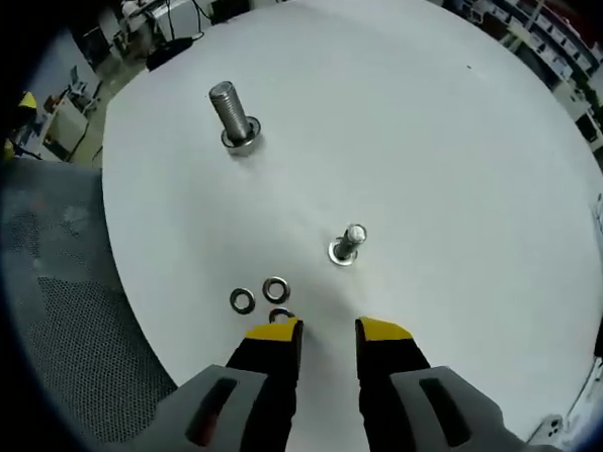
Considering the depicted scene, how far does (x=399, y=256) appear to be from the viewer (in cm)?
14.3

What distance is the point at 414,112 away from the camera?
0.591 feet

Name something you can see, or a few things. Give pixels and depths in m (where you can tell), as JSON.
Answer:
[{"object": "larger stud", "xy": [231, 113], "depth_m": 0.136}, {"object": "white table", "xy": [455, 146], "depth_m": 0.166}, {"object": "smaller stud", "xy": [349, 242]}, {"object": "grey mesh chair", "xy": [61, 318]}]

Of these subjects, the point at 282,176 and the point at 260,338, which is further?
the point at 282,176

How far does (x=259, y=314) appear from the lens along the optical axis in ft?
0.46

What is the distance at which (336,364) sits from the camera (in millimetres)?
126

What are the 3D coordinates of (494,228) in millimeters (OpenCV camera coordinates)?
(179, 2, 140)

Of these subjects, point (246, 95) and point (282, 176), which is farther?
point (246, 95)

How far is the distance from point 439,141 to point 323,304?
18.7cm

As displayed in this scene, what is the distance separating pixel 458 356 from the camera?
0.11 m

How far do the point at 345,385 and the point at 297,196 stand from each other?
147 millimetres

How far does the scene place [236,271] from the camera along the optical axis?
0.491 ft

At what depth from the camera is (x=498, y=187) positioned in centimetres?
15.1

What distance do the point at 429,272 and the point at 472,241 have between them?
5.5 cm

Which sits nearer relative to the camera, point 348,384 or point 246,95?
point 348,384

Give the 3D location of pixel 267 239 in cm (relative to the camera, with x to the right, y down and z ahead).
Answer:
(-2.5, 0.9, 15.4)

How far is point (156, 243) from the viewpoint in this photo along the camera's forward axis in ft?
0.53

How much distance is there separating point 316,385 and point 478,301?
0.15 meters
